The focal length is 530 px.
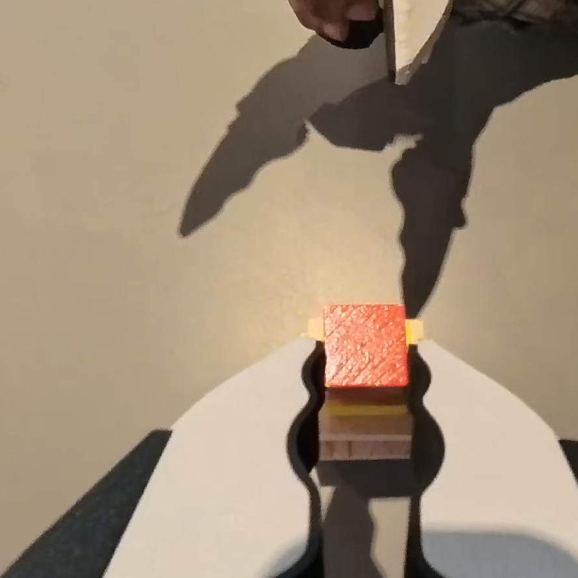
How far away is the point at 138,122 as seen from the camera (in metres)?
0.32

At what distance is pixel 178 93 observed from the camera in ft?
1.06

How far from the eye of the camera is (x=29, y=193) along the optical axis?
31.6cm

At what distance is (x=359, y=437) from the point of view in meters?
0.16

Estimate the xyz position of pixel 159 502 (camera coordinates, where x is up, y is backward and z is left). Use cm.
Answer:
(-3.2, -7.9, 1.9)

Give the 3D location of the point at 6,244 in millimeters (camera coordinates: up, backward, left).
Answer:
(18, -308, 142)

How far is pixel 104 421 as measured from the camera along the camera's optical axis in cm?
26.8

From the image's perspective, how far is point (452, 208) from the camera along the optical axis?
0.28 metres

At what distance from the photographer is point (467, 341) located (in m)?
0.25

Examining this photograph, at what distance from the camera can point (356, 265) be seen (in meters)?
0.28

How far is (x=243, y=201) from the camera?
0.30 metres
